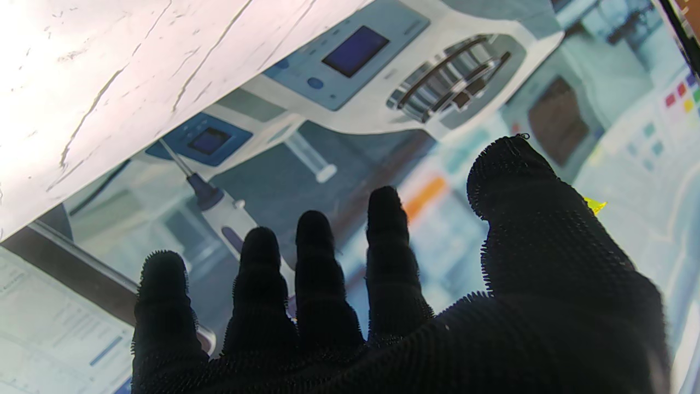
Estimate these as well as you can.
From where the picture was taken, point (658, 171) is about 0.752 m away.
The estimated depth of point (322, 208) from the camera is 0.488 m.
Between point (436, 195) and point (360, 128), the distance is 0.183 m.
